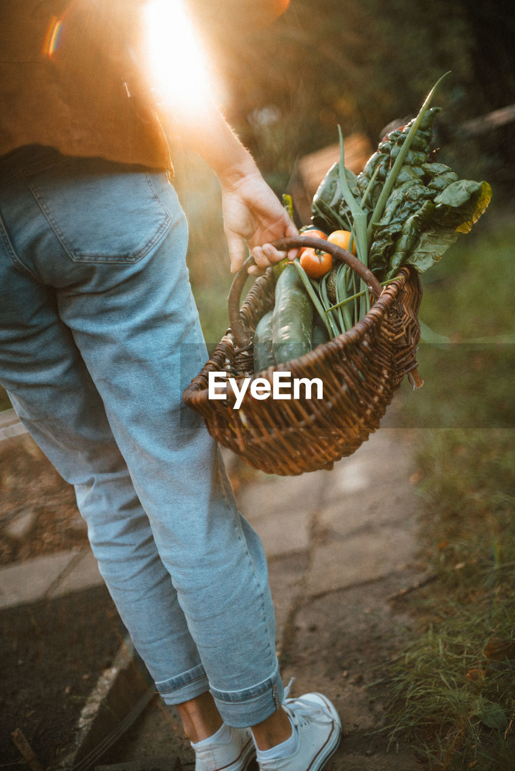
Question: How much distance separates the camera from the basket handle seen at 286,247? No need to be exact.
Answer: Roughly 1.06 m.

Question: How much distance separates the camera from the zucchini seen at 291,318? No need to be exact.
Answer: Roughly 1.08 m.

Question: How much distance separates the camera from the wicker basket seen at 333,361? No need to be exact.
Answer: Roughly 0.88 m.

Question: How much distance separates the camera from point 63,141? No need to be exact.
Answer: Roughly 0.84 m.

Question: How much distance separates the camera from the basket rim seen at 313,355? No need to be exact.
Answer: Roughly 0.86 m.

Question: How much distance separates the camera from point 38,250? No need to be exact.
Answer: Roughly 0.87 m.

